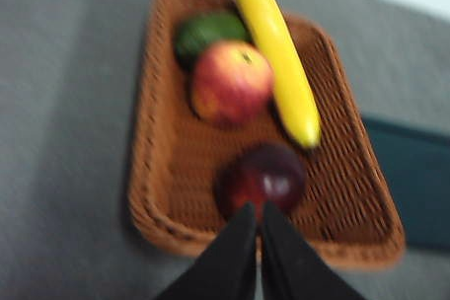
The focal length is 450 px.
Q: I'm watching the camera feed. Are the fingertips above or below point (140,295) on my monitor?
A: above
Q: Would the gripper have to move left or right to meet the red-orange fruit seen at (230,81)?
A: left
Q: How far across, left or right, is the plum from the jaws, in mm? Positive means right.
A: +2
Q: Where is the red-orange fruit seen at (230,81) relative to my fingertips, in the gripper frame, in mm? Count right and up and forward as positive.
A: -24, -35, +236
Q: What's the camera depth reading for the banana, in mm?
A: 422
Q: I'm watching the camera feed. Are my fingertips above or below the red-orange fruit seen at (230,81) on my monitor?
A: below
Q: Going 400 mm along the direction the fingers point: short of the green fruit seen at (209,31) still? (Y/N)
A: N
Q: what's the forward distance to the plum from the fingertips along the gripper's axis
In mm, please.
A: 167
